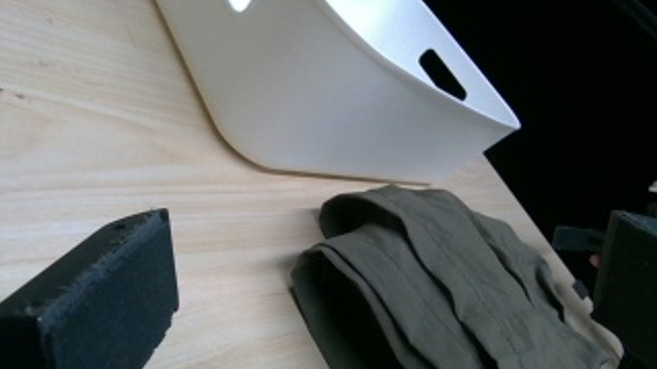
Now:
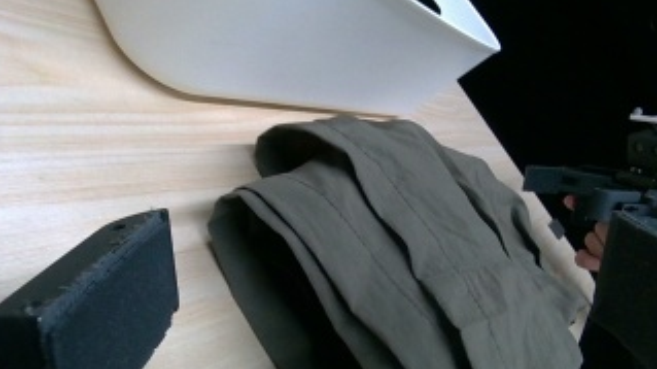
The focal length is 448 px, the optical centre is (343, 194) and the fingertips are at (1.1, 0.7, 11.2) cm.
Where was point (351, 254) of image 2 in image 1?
[407, 298]
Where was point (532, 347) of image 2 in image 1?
out of view
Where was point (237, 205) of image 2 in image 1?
[317, 258]
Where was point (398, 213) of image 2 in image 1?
[442, 266]
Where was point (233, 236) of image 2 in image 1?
[309, 283]
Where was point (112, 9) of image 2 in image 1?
[215, 103]
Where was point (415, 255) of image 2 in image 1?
[457, 301]
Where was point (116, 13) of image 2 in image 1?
[219, 106]
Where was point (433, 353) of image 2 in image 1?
out of view
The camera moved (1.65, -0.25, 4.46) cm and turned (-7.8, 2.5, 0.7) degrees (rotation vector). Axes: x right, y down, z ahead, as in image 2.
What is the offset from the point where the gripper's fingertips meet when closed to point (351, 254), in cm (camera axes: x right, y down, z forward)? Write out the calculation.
Same point in image 1: (407, 298)
Lens distortion: small
Without the rotation = (407, 298) rotated by (7.8, -2.5, -0.7) degrees = (387, 234)
Disparity in x = 387 − 351 = 36 px
Pixels from centre = 387 − 343 = 44 px
Depth = (focal length × move right − pixels from centre × move ahead) ÷ disparity = (448 × 1.65 − 44 × 4.46) ÷ 36 = (739.2 − 196.24) ÷ 36 = 542.96 ÷ 36 = 15.1 cm
Right of the camera = (x − centre x) × depth ÷ focal length = (351 − 343) × 15.1 ÷ 448 = 0.3 cm
Down from the camera = (y − centre y) × depth ÷ focal length = (254 − 194) × 15.1 ÷ 448 = 2.0 cm
Offset = (right, down, depth) − fingertips = (0.3, 2.0, 15.1) − (1.1, 0.7, 11.2) = (-0.8, 1.3, 3.9) cm
Between the fingers? no
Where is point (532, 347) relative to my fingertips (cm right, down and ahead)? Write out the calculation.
Same point in image 1: out of view, so can't triangulate
Depth by eye ≈ 16.7 cm
Right of the camera = (x − centre x) × depth ÷ focal length = (532 − 343) × 16.7 ÷ 448 = 7.0 cm
Down from the camera = (y − centre y) × depth ÷ focal length = (347 − 194) × 16.7 ÷ 448 = 5.7 cm
Offset = (right, down, depth) − fingertips = (7.0, 5.7, 16.7) − (1.1, 0.7, 11.2) = (5.9, 5.0, 5.5) cm
Between the fingers? no
